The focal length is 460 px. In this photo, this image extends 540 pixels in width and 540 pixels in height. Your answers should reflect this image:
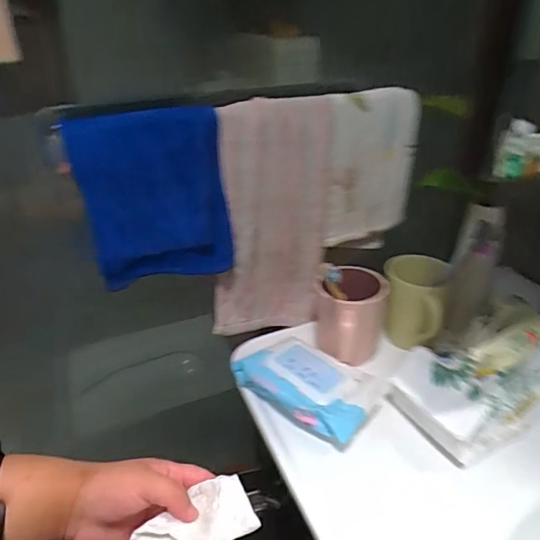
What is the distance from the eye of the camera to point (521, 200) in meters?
0.698

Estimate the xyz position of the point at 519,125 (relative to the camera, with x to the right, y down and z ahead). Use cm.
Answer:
(45.3, -26.2, 85.3)

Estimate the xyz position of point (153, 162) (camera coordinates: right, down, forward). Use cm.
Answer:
(-12.6, -11.6, 50.0)

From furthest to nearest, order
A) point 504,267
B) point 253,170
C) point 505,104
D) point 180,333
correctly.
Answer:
point 180,333
point 505,104
point 504,267
point 253,170

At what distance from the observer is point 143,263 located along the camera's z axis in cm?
54.9

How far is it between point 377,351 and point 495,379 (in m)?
0.157

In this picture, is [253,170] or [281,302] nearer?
[253,170]

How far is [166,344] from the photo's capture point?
1861 mm

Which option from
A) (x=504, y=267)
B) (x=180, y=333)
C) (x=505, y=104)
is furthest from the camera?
(x=180, y=333)

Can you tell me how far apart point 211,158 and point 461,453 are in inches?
15.90

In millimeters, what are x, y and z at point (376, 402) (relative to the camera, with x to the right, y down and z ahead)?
(116, 146, 510)

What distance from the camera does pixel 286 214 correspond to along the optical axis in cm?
58.9

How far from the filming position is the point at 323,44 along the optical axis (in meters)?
1.027

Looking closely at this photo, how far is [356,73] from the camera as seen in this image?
1102 millimetres

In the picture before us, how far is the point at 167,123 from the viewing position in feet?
1.588

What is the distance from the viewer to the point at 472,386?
44.4 cm

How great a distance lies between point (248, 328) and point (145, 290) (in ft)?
3.197

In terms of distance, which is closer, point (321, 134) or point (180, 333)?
point (321, 134)

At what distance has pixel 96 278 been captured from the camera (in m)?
1.356

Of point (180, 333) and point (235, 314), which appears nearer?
point (235, 314)

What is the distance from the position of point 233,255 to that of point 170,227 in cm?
8.6

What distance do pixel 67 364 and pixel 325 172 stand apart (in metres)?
1.338

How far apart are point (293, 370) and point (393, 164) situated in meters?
0.300
